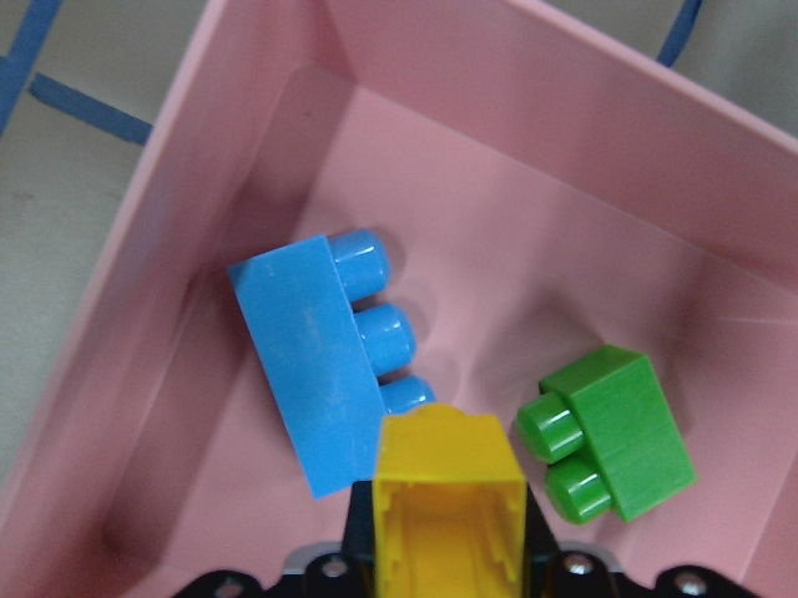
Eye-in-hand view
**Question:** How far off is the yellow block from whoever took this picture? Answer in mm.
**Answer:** Approximately 128 millimeters

